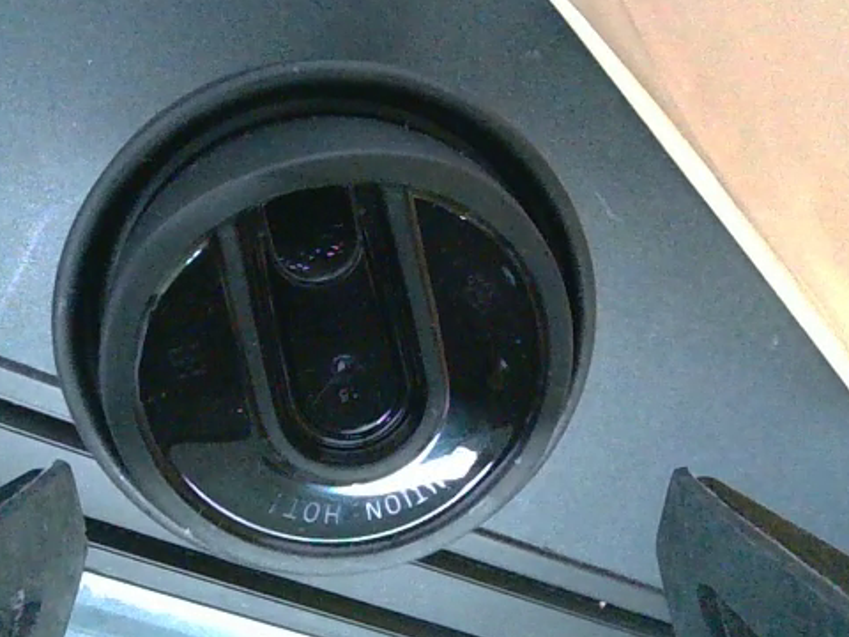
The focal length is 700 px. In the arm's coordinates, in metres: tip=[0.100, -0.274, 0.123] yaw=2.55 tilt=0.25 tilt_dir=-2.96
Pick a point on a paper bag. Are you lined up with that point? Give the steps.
Paper bag: at (752, 9)
Where the gripper would land: (358, 463)
Offset right in the image ≈ 0.069 m
Offset up in the image ≈ 0.068 m
Image right, in the arm's axes = (cos(yaw), sin(yaw)) = (cos(2.55), sin(2.55)) = (-0.830, 0.558)
Image up, in the arm's axes = (-sin(yaw), cos(yaw)) = (-0.558, -0.830)
Move = offset right × image right + offset up × image up = 0.069 × (-0.830, 0.558) + 0.068 × (-0.558, -0.830) = (-0.095, -0.018) m
Goal = tip + move = (0.100, -0.274) + (-0.095, -0.018) = (0.005, -0.292) m
Length of the move = √((-0.095)² + (-0.018)²) = 0.097 m
Lined up (within 0.02 m)? 0.097 ≥ 0.02, so no
